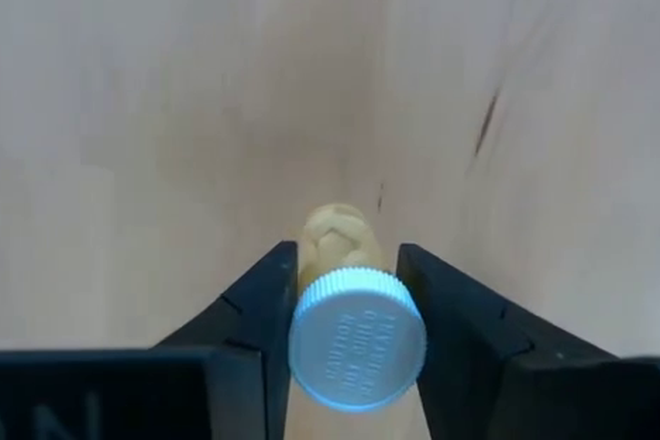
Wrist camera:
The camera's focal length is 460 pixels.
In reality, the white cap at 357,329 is 0.023 m wide.
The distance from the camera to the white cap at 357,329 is 0.076 m.
